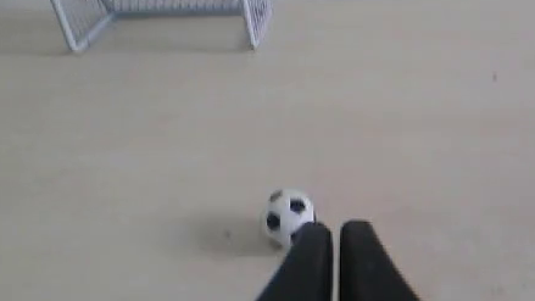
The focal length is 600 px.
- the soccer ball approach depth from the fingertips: 22.7cm
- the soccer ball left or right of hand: Left
